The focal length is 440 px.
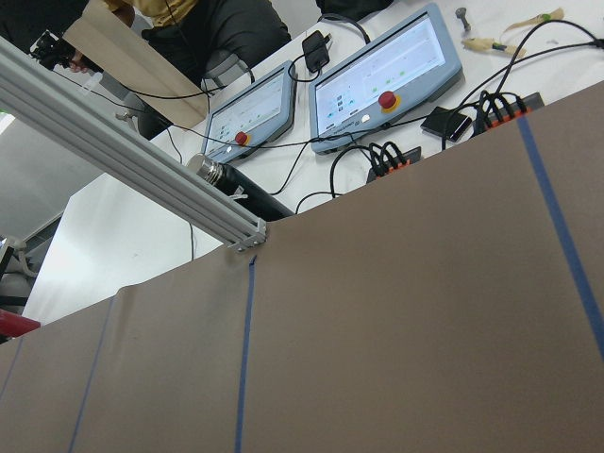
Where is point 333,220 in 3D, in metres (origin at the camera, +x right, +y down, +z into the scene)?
(0.041, -0.006, 0.594)

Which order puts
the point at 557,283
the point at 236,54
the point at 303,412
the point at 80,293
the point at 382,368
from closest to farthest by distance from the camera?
the point at 557,283 < the point at 382,368 < the point at 303,412 < the point at 80,293 < the point at 236,54

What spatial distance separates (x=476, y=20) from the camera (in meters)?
0.752

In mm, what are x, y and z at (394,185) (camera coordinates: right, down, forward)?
(116, -51, 556)

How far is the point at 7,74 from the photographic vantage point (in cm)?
42.2

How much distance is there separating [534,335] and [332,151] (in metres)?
0.526

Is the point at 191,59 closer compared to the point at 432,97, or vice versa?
the point at 432,97

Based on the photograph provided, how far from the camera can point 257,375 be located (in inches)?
21.67

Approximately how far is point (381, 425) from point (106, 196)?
4.365 feet

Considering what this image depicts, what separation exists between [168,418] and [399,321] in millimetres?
373

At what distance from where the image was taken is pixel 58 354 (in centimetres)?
92.5

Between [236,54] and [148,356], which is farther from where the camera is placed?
[236,54]

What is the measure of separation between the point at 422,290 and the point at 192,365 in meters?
0.362

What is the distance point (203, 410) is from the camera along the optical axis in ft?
1.905

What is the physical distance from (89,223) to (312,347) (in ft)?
3.962

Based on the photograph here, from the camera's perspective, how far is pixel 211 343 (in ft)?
2.080

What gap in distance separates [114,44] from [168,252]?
21.42 inches

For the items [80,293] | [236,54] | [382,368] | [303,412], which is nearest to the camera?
[382,368]

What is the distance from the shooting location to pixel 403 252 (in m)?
0.499

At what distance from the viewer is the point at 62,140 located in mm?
489

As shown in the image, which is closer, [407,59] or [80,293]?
[407,59]

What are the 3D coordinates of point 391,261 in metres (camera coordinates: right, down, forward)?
(0.102, 0.042, 0.504)

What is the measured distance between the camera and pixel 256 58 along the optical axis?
1.269 metres
